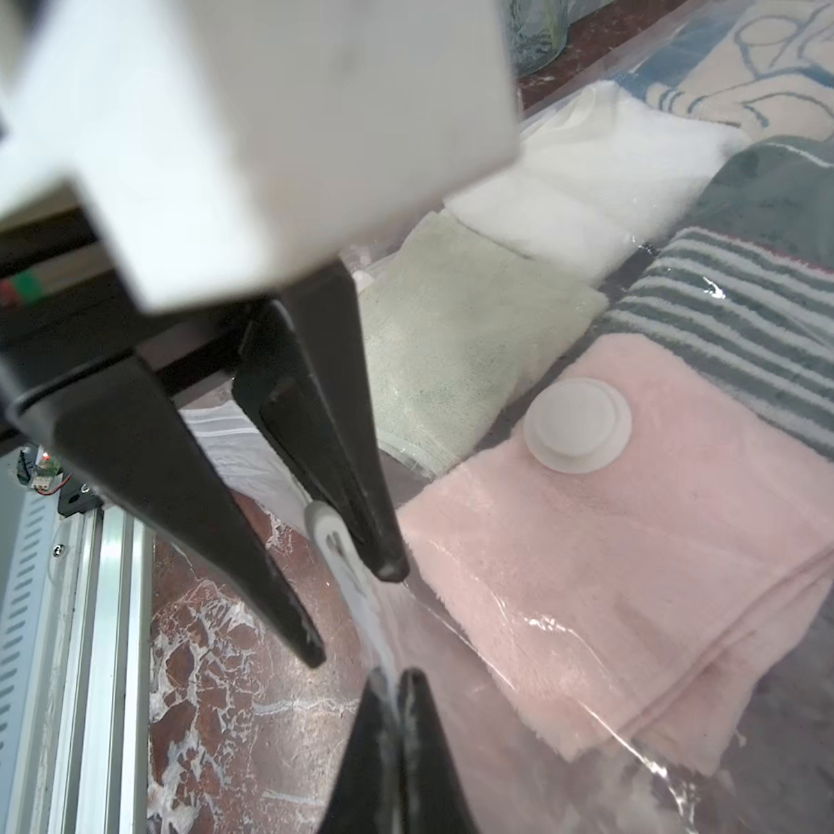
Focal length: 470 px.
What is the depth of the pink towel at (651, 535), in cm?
22.1
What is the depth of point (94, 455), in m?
0.084
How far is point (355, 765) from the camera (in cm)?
6.8
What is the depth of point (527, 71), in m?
0.549
